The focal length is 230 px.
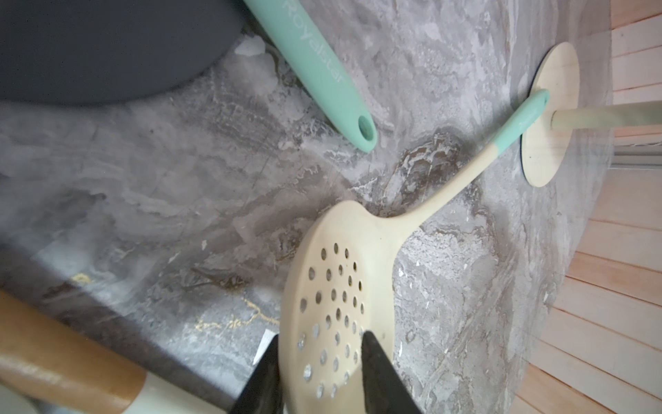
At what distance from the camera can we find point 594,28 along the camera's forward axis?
0.893 ft

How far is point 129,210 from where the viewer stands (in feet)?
0.27

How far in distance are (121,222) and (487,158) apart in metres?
0.21

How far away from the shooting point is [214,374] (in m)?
0.11

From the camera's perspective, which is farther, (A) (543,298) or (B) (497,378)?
(A) (543,298)

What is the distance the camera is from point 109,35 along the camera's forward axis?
68 millimetres

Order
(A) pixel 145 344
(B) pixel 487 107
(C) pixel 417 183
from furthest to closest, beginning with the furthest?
(B) pixel 487 107, (C) pixel 417 183, (A) pixel 145 344

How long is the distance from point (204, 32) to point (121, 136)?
4.3 centimetres

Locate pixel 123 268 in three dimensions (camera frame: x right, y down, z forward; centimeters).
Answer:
(-7.3, 1.9, 8.4)

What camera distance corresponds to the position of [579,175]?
1.166 ft

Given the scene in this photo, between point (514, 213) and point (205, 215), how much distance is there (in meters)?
0.30

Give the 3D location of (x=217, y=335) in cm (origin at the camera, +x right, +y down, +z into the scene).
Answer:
(-5.0, 5.4, 10.8)

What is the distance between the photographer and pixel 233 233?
10.2 centimetres

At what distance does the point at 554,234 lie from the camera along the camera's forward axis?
0.35 metres

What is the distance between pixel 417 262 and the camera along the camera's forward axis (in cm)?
17.9

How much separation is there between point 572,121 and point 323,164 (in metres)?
0.29

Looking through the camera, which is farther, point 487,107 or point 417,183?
point 487,107

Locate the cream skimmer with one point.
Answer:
[340, 283]
